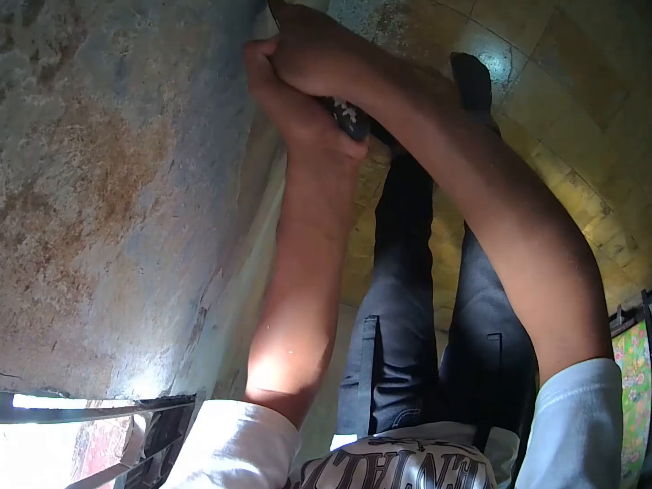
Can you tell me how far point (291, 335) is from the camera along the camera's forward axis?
0.24 meters

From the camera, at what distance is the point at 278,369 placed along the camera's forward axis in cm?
25.0

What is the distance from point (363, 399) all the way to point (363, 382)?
0.03 metres

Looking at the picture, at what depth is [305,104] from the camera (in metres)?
0.18

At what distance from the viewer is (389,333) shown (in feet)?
1.58

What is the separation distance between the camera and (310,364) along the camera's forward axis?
10.02 inches

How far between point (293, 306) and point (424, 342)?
0.35 metres

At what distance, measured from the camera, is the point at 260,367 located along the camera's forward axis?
0.26 metres

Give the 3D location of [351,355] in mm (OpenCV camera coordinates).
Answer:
(51, 204, 492)

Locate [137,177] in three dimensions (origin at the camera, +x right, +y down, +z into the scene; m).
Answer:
(-0.116, -0.042, 0.143)

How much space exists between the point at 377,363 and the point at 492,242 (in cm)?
35.2

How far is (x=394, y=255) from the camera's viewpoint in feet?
1.85

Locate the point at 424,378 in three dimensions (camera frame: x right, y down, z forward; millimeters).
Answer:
(179, 234, 434)

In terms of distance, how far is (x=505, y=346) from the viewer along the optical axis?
1.115 feet

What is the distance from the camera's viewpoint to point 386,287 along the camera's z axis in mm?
527
